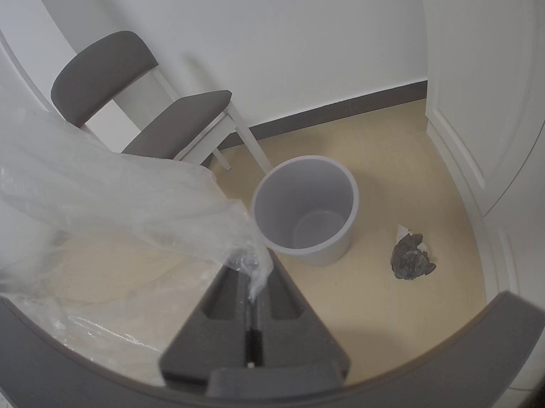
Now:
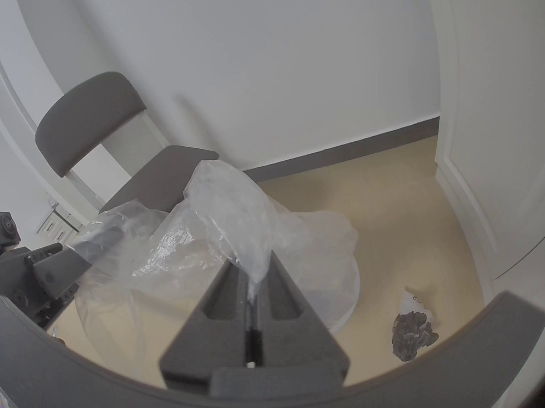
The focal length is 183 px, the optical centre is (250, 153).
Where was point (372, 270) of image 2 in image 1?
[369, 208]
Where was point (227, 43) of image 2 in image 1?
[234, 4]
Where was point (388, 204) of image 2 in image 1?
[382, 153]
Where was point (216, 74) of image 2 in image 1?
[223, 33]
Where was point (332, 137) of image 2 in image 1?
[331, 94]
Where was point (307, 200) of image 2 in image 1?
[307, 152]
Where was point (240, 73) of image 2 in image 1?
[246, 32]
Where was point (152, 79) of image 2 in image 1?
[161, 40]
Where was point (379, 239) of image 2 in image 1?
[374, 182]
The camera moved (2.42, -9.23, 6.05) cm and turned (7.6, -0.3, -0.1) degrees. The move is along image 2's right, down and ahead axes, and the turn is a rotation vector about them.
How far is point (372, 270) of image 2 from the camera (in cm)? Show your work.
Match in image 1: (369, 208)
Lens distortion: too large to triangulate
Depth ≈ 38.9 cm
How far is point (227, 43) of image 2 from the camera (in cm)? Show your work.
Match in image 1: (234, 4)
Lens distortion: too large to triangulate
Depth ≈ 55.8 cm
